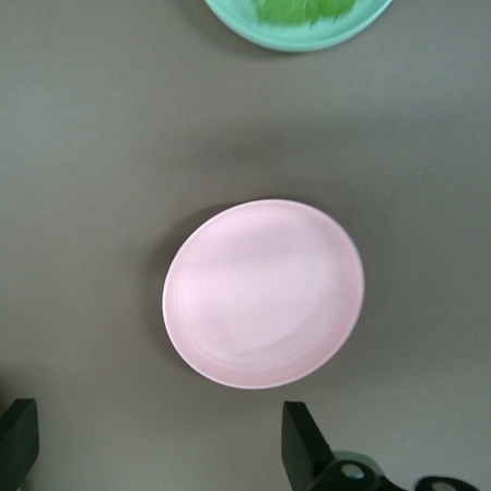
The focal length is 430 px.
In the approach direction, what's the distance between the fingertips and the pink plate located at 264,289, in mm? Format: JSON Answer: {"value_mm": 275}
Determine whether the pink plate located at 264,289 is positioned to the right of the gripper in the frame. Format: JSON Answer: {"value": true}
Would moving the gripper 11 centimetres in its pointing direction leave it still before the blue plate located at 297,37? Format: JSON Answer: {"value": true}
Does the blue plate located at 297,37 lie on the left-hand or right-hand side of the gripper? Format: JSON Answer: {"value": "right"}
